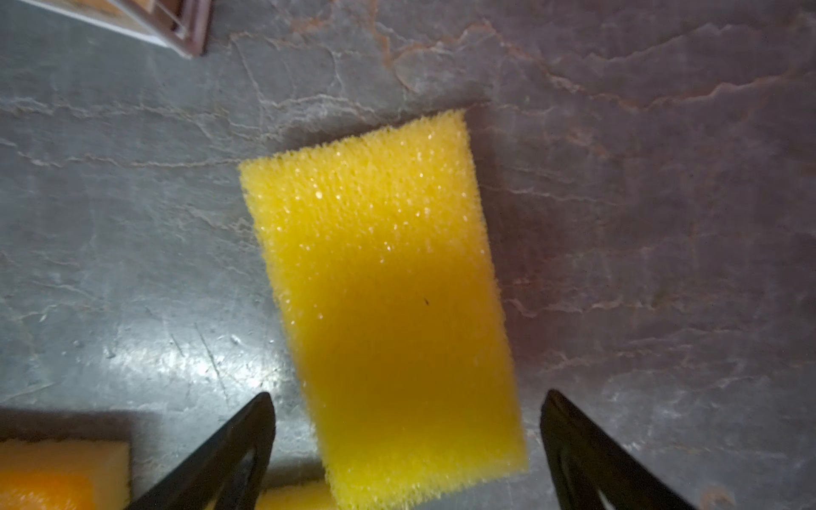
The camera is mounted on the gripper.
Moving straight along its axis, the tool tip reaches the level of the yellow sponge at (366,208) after 0.018m.
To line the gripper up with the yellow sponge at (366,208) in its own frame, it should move 0.009m left and 0.059m up.
